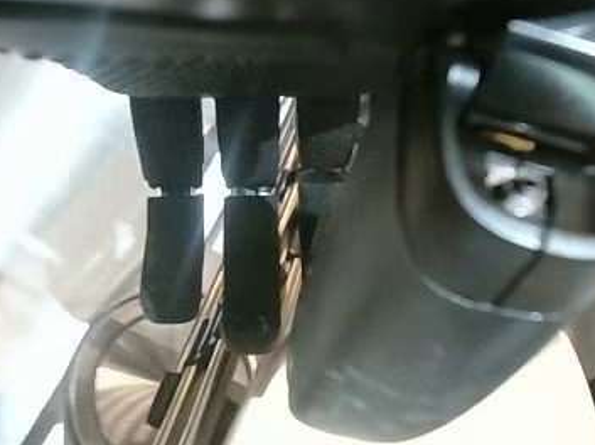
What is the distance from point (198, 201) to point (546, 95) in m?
0.10

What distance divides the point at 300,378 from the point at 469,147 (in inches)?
1.93

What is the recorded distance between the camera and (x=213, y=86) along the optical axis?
0.08 m

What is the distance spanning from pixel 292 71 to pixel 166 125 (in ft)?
0.22

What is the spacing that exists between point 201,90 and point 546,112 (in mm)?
47

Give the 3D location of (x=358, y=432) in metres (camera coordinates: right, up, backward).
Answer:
(0.010, -0.035, -0.083)

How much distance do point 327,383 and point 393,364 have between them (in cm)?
1.6

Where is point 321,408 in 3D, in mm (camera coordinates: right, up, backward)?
(4, -30, -80)

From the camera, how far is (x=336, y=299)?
0.222ft

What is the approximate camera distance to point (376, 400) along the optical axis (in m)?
0.07

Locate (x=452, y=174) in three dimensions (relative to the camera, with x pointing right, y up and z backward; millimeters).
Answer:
(14, 4, -48)

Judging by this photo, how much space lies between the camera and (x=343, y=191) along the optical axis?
0.215ft

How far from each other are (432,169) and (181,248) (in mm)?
97

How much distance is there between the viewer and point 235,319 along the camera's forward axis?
0.13 m

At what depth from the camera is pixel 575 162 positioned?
5.2 centimetres

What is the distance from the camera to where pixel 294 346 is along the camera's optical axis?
0.282ft

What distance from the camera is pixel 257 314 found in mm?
126

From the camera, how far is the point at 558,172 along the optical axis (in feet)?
0.17
